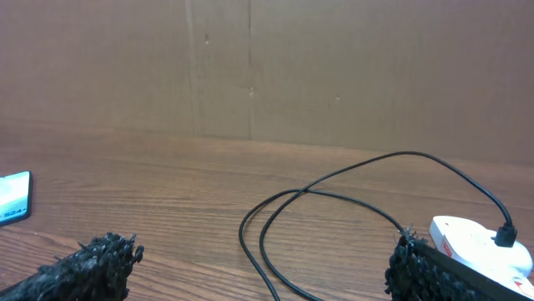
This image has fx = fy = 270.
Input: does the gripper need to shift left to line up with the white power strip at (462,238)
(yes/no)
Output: no
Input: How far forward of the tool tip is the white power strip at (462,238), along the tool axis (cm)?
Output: 15.2 cm in the pointing direction.
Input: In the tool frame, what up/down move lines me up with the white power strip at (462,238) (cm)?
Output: It's 13.5 cm down in the gripper's frame.
